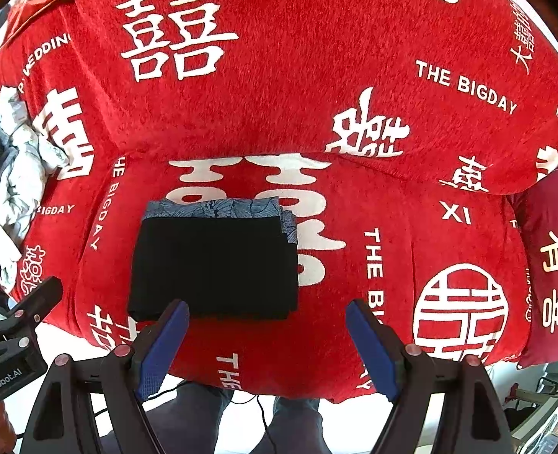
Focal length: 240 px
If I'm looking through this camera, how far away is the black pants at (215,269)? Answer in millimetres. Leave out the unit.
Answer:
345
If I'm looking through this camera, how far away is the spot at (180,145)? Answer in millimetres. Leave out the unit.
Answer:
480
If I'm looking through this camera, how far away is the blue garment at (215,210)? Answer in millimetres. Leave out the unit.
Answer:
381
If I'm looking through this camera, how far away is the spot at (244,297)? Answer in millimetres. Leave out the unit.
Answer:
333
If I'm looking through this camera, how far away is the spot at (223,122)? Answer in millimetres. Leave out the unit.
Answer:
431
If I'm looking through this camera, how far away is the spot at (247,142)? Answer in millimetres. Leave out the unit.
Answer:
463
